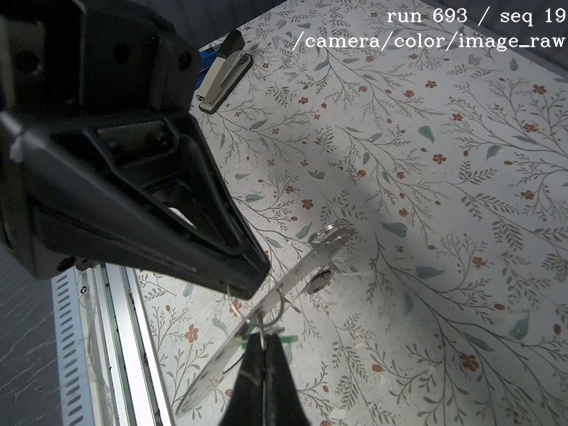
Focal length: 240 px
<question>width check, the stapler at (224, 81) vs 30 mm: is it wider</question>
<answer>Yep.</answer>
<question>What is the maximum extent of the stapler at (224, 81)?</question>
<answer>151 mm.</answer>
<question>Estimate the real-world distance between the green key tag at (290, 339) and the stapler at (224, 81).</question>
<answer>441 mm.</answer>
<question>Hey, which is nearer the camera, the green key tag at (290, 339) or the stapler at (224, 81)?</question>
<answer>The green key tag.</answer>
